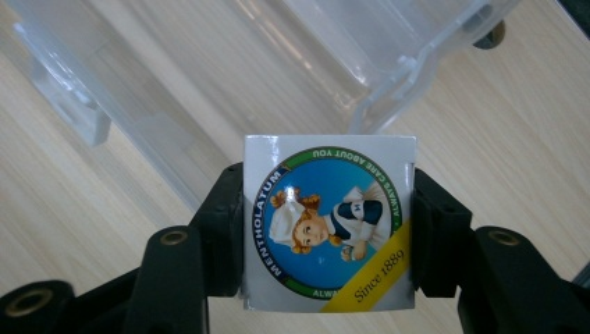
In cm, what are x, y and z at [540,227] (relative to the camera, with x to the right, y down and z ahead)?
(25.1, 6.2, 30.6)

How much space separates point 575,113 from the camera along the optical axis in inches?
12.58

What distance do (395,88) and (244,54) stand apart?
0.499 ft

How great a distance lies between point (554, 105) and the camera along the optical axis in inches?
12.52

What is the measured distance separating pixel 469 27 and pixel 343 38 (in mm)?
137

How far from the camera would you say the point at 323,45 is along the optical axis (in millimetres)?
297

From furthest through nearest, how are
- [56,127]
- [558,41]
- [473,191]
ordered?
[558,41]
[473,191]
[56,127]

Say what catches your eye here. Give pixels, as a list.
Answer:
- clear box (278, 63)
- carton (329, 223)

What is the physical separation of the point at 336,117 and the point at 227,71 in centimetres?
11.2

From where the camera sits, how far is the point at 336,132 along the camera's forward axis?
0.29m

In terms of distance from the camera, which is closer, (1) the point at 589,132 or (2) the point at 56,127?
(2) the point at 56,127

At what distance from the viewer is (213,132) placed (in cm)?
28.0

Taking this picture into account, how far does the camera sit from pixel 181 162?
10.82 inches

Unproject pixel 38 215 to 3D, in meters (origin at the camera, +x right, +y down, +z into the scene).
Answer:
(-0.222, 0.042, 0.260)

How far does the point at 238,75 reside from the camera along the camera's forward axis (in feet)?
0.94

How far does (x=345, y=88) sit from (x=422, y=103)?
7.9 centimetres

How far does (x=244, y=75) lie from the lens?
0.29 meters

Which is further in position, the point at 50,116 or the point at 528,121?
the point at 528,121
